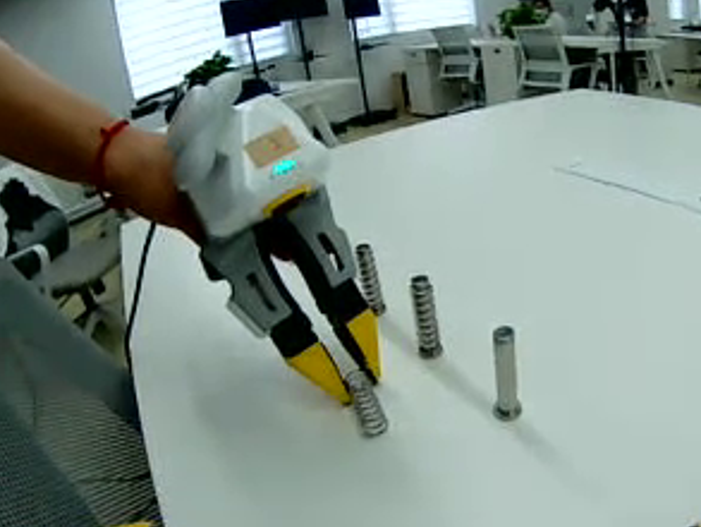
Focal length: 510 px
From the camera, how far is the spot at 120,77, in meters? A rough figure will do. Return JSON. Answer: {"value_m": 4.12}
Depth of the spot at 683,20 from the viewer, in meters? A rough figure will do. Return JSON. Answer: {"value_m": 5.37}
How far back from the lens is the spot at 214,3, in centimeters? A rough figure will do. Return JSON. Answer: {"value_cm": 426}
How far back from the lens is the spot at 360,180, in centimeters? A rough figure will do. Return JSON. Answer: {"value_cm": 78}
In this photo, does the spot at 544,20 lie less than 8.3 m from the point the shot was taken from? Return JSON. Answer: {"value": true}
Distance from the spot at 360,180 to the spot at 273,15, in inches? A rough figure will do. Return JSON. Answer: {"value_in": 164}
